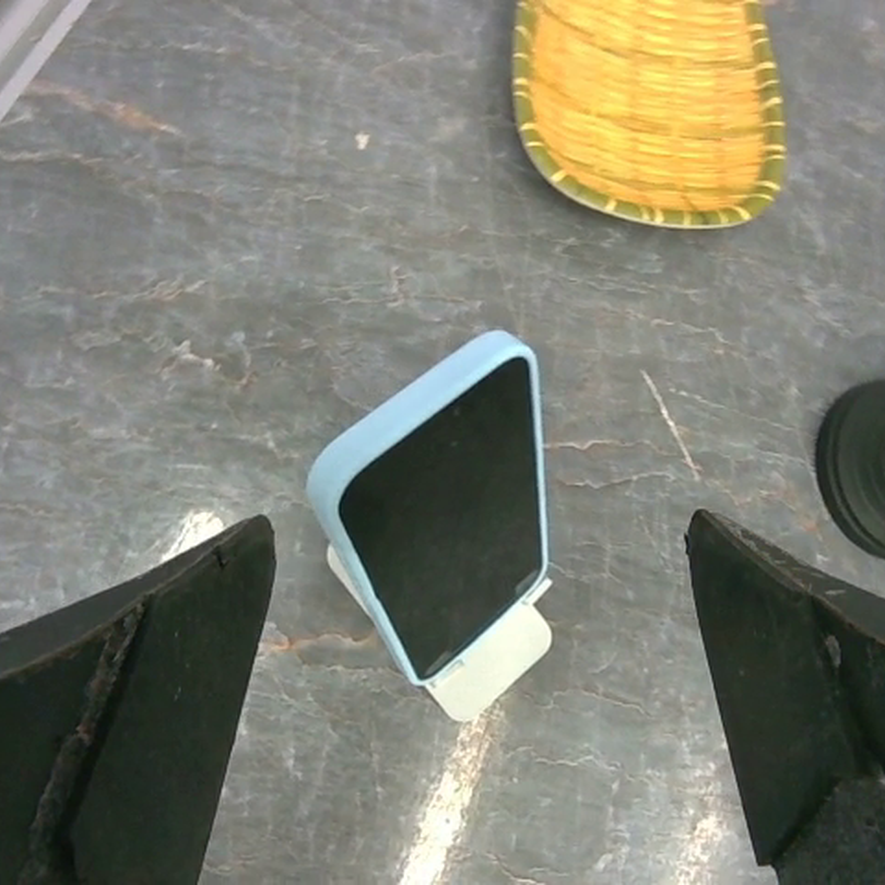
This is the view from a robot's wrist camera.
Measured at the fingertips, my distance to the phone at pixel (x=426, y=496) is 6 cm.
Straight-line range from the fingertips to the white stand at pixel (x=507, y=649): 22 cm.
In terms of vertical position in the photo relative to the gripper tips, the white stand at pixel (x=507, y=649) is further down.
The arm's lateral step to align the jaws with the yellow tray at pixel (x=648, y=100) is 10 cm to the right.
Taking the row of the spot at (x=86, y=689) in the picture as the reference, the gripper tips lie above it.
